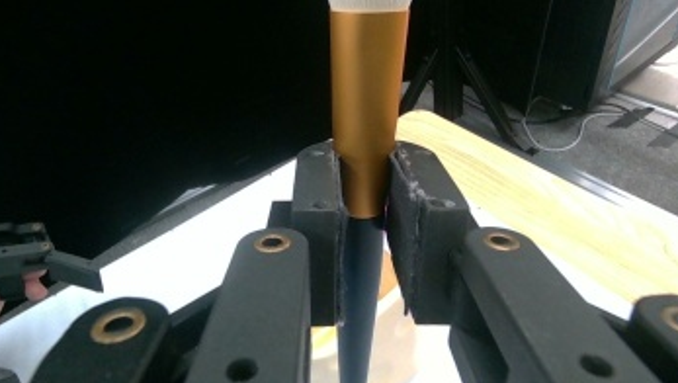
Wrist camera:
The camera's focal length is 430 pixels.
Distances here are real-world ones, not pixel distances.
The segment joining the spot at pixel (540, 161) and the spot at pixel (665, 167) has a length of 35cm.
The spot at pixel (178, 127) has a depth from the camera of 123cm.
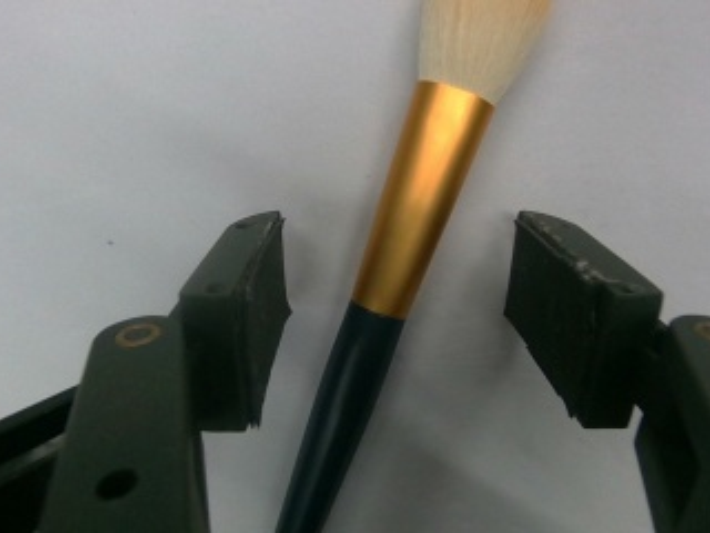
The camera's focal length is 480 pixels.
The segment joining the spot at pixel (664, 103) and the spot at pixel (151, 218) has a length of 11cm.
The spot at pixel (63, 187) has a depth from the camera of 11cm.
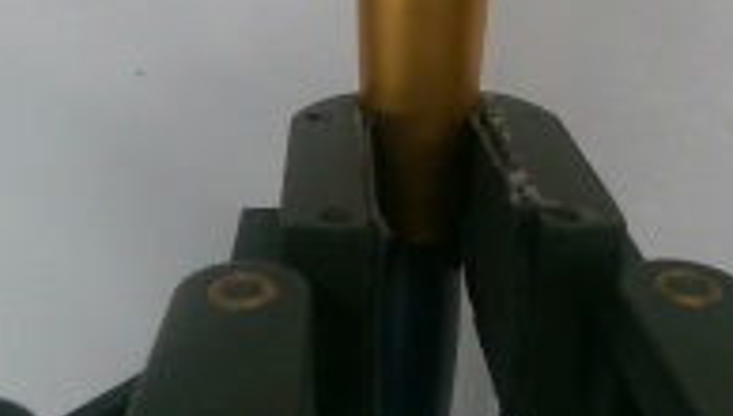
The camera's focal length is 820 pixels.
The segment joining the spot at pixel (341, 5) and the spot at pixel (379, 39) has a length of 5cm.
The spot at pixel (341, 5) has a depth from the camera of 13cm.
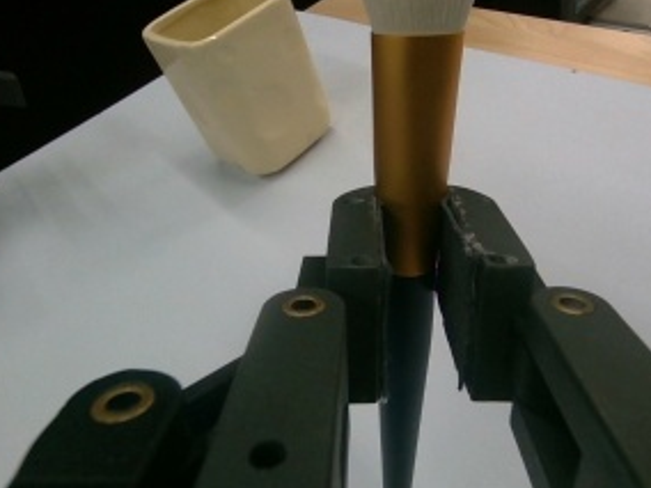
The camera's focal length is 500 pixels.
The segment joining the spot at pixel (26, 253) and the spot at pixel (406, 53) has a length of 42cm.
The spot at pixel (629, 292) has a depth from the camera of 22cm.
